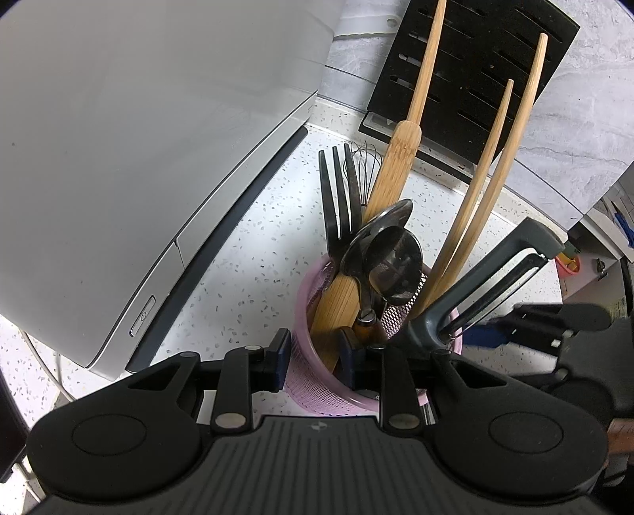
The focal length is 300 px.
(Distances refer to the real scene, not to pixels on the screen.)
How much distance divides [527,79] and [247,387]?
0.338m

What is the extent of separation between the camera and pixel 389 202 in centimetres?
13.2

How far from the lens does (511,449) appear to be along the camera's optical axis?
0.145 feet

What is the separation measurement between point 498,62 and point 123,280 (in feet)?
1.149

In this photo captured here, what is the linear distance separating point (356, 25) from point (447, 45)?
11.1cm

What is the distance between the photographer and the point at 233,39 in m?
0.115

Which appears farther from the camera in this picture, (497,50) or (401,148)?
(497,50)

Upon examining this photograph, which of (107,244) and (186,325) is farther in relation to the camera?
(186,325)

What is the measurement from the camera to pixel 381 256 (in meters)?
0.126

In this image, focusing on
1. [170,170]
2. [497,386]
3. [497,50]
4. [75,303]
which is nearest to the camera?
[497,386]

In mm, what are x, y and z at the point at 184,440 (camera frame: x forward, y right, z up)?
(52, -29, -39)

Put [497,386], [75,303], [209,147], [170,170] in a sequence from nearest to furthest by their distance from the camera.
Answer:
1. [497,386]
2. [75,303]
3. [170,170]
4. [209,147]

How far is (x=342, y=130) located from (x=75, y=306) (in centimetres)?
36.1

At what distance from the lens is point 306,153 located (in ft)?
1.116

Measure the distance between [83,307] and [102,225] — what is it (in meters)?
0.039

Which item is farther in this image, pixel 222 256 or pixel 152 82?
pixel 222 256

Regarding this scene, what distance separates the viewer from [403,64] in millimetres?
237

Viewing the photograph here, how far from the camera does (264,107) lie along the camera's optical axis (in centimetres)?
20.7

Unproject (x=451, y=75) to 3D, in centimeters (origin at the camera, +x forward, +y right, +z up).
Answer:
(22.8, 13.4, 19.0)

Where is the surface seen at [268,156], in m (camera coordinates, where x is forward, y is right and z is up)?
(0.275, -0.049, 0.107)

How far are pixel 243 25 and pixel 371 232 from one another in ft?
0.421

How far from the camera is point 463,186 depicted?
0.366 metres

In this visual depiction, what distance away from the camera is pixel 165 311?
0.202m
